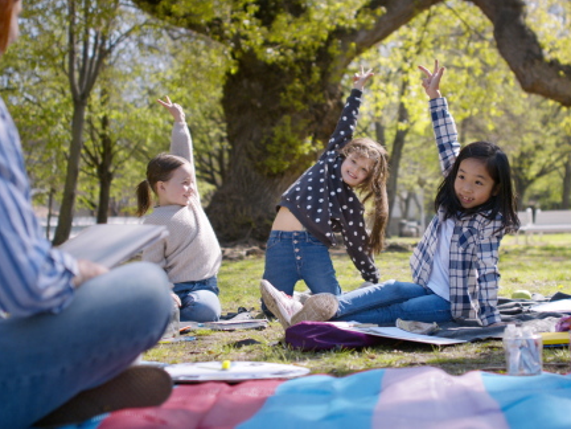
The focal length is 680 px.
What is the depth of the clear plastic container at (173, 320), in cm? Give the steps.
Edges: (176, 303), (164, 339)
Actual size ≈ 24.5 cm
Size in pixels = √((176 − 164)² + (339 − 303)²) = 38 px
Depth = focal length × actual size ÷ size in pixels = 680 × 24.5 ÷ 38 = 438.4 cm
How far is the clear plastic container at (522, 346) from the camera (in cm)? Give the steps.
Edges: (521, 325), (521, 376)
Actual size ≈ 21.0 cm
Size in pixels = 376 − 325 = 51 px
Depth = focal length × actual size ÷ size in pixels = 680 × 21.0 ÷ 51 = 280.0 cm
